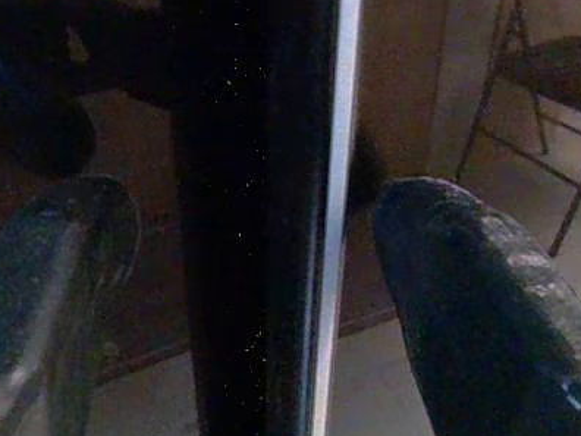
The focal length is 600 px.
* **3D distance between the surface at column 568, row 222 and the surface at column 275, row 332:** 62 millimeters
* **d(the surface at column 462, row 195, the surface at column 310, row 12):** 35 millimeters
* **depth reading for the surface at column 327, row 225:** 107 millimeters
